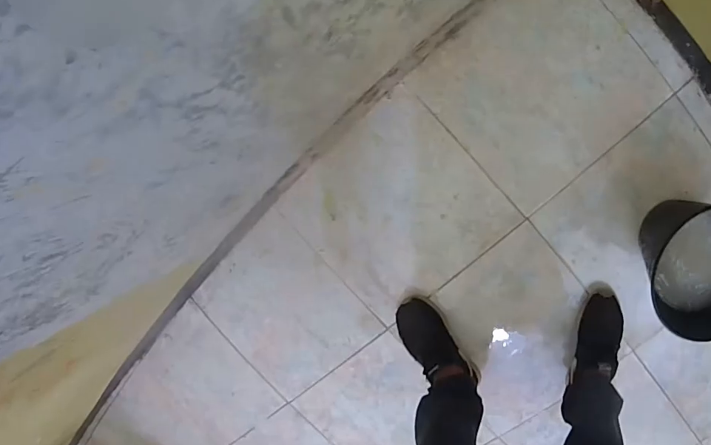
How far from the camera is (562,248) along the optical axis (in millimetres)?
833

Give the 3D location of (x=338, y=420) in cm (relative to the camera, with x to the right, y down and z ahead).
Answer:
(-5.7, 52.3, 112.6)

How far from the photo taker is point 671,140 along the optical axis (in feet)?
2.319

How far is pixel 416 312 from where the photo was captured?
933mm

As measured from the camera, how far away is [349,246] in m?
0.980

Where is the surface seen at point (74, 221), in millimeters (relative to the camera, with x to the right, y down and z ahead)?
(-273, -2, 376)

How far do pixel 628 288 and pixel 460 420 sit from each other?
433mm

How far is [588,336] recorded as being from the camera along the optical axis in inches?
30.26

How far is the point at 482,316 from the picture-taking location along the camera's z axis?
92.3 centimetres

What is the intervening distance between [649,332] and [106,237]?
98.8 cm

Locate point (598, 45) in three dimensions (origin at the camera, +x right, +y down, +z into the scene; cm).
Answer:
(44.0, -33.9, 71.3)

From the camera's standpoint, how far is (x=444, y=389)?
0.813 metres

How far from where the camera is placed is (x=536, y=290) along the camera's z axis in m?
0.874

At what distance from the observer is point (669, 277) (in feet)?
2.076
